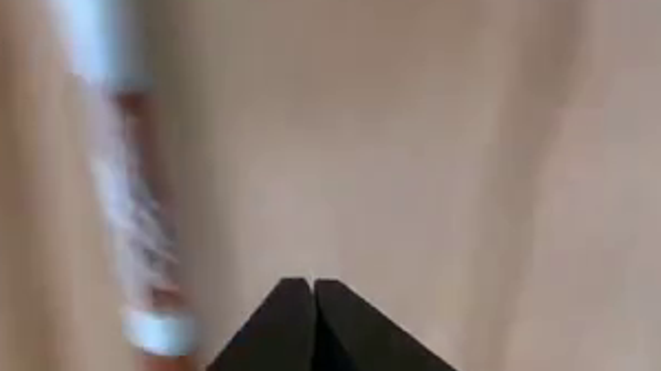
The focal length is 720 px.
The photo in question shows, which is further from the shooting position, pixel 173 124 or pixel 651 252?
pixel 651 252

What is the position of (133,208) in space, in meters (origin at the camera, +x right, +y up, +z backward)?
(-0.040, -0.005, -0.141)

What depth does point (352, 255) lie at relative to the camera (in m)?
0.15

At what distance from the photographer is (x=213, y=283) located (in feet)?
0.51

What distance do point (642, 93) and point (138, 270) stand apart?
105mm

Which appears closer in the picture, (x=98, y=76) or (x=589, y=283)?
(x=98, y=76)

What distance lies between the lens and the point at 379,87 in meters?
0.14

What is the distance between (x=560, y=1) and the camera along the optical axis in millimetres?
132

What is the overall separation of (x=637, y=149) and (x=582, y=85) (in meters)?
0.02

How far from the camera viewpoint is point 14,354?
0.16 m

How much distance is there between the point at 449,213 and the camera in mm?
151

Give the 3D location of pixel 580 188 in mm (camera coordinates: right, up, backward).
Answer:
(50, -1, -150)

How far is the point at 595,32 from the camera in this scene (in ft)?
0.44

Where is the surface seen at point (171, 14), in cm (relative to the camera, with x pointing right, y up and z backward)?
(-2.9, 3.1, -12.8)

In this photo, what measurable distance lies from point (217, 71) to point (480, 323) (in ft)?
0.27

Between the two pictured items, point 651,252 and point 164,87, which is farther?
point 651,252

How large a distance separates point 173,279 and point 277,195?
0.03 metres

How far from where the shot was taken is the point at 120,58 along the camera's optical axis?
0.13m

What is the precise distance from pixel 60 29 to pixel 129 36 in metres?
0.01

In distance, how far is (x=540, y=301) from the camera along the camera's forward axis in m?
0.16
